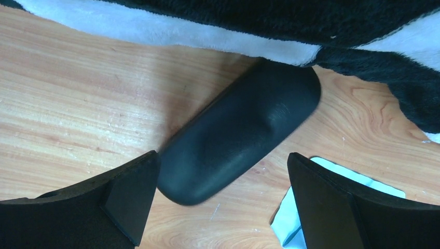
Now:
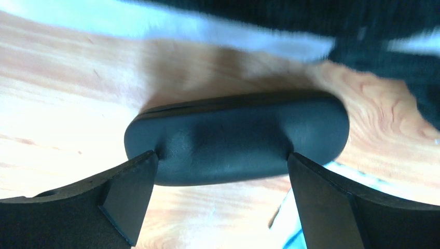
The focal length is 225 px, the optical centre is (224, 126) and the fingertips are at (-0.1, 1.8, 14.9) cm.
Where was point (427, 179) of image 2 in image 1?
[418, 178]
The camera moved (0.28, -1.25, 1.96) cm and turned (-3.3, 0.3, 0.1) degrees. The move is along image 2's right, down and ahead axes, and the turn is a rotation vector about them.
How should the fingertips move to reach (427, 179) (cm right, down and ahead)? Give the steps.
Same point in image 1: (418, 178)
Lens distortion: small
Corrected for the turn = (418, 178) rotated by (3.3, -0.3, -0.1) degrees = (414, 164)
Parallax in y = 164 − 179 = -15 px
Pixels from centre = 164 − 126 = 38 px
Depth = (focal length × move down − pixels from centre × move ahead) / parallax = (225 × (-1.25) − 38 × 1.96) / (-15) = (-281.25 − 74.48) / (-15) = -355.73 / (-15) = 23.7 cm
Right of the camera ≈ 21.8 cm
Down from the camera ≈ 5.7 cm
Offset = (right, down, depth) − fingertips = (21.8, 5.7, 23.7) − (-0.1, 1.8, 14.9) = (21.9, 3.9, 8.8) cm
If I closed now, would that point be between the fingertips? no
